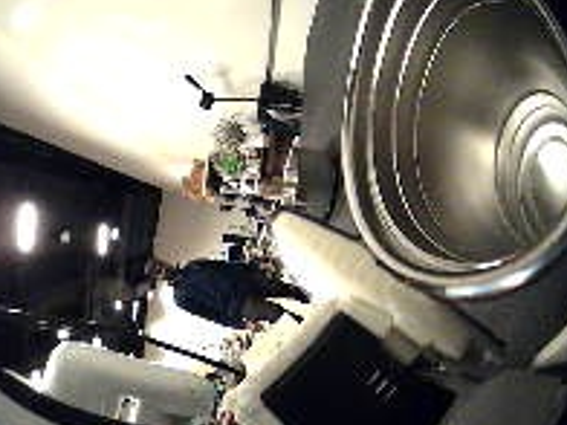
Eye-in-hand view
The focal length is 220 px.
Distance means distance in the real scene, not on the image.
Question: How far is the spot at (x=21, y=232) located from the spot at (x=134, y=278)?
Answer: 4.2 metres

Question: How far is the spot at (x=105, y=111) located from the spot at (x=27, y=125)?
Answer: 1.3 metres

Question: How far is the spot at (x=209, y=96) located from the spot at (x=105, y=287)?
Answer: 5.4 metres

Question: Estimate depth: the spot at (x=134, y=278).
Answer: 5.2 metres

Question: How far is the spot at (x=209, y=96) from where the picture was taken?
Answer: 1.1 metres

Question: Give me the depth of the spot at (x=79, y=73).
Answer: 0.8 metres

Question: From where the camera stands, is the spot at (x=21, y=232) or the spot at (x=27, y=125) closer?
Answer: the spot at (x=27, y=125)

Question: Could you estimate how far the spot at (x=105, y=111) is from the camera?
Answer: 1.3 metres

